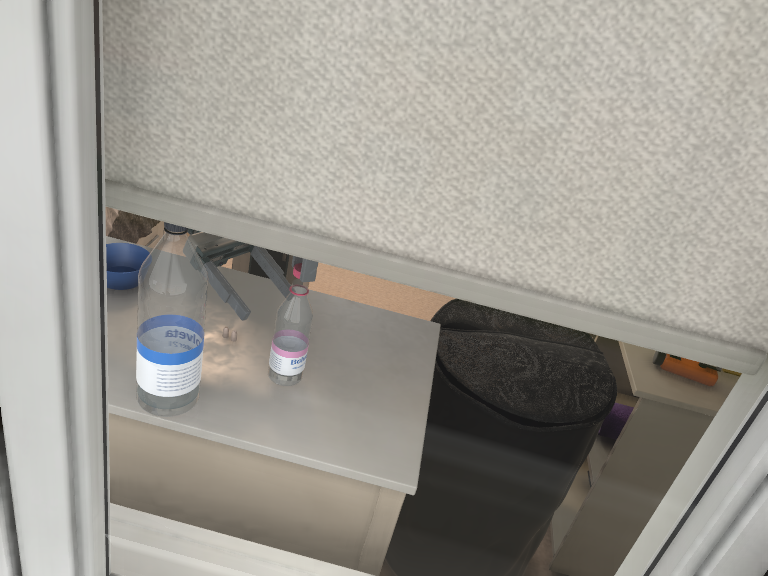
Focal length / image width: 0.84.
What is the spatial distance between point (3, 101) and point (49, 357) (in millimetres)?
215

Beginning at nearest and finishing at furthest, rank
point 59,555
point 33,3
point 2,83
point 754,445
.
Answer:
point 33,3, point 2,83, point 754,445, point 59,555

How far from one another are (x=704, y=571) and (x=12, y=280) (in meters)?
0.618

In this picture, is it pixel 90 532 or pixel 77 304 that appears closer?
pixel 77 304

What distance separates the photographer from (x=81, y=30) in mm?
429

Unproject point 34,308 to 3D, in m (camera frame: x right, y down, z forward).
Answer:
(-0.280, 0.016, 0.524)

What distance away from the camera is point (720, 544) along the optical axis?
54.3 centimetres

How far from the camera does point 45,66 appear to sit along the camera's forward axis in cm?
42.7

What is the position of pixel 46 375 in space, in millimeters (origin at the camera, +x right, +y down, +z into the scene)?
(-288, 75, 558)

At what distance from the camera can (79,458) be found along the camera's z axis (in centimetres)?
62.0

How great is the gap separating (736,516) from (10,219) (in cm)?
61.3

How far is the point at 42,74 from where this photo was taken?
42.7 cm

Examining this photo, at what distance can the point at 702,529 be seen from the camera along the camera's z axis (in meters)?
0.549

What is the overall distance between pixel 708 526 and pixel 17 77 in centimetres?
62.1

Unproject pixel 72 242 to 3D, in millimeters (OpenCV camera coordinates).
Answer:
(-238, -35, 498)

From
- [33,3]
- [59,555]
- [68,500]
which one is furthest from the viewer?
[59,555]

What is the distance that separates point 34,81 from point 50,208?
0.093 metres

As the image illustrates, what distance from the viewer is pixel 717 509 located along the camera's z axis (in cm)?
53.5

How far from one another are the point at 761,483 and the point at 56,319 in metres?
0.574

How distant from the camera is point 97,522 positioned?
0.684 metres

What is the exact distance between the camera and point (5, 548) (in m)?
0.678

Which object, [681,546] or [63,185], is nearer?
[63,185]
